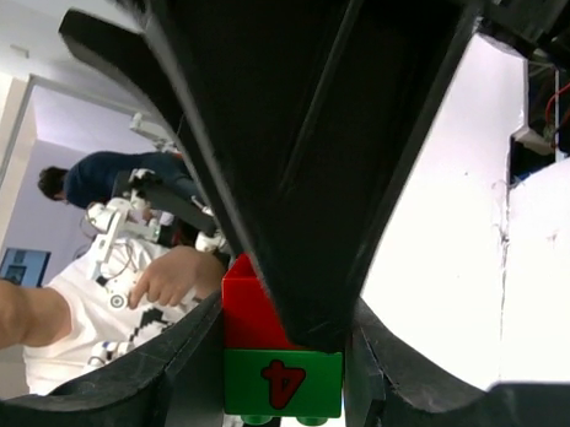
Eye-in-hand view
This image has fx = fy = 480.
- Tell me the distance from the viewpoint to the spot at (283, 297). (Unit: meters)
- 0.101 m
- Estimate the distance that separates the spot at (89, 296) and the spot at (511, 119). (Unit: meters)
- 0.960 m
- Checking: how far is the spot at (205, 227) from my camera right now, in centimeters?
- 103.8 cm
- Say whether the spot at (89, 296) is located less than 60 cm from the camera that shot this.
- no
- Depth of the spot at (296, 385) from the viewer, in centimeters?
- 12.5 cm
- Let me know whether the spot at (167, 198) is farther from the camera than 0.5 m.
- yes
